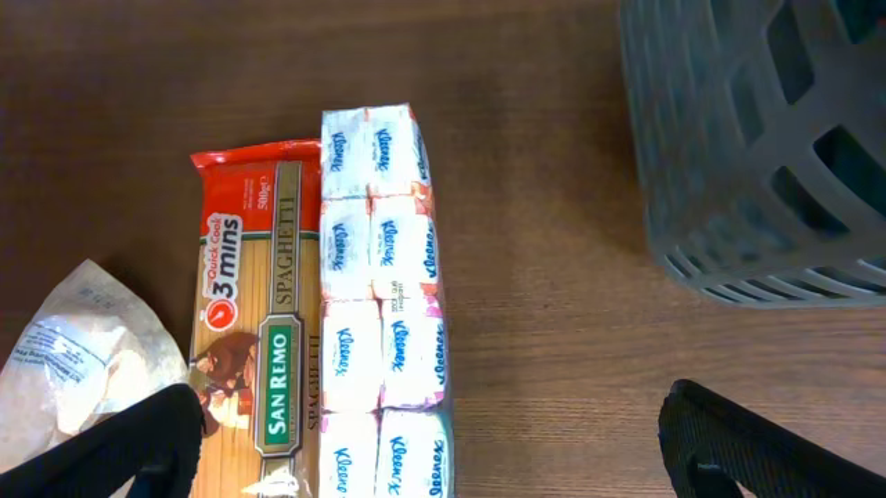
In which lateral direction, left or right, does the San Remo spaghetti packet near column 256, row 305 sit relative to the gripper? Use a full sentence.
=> In the photo, the San Remo spaghetti packet near column 256, row 305 is found to the left of the gripper.
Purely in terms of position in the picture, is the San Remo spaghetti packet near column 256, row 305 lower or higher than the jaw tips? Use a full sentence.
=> The San Remo spaghetti packet near column 256, row 305 is higher in the picture.
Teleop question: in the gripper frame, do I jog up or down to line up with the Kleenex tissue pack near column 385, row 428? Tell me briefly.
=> Move down.
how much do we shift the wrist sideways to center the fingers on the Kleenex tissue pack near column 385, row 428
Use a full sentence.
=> The off-center distance of the Kleenex tissue pack near column 385, row 428 from the gripper centerline is 0.027 metres to the left.
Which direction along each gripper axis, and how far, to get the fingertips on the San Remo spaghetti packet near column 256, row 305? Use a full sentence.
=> The gripper should go 0.112 metres to the left, 0.075 metres down and 0.156 metres forward.
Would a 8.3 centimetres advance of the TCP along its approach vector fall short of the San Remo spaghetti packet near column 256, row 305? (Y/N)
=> Y.
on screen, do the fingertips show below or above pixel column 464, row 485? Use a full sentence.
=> In the photo, the fingertips are above pixel column 464, row 485.
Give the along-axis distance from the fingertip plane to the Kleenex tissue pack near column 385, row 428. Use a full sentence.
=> Ignoring sideways offset, the Kleenex tissue pack near column 385, row 428 is ahead of the fingertips along the gripper's pointing direction by 0.081 metres.
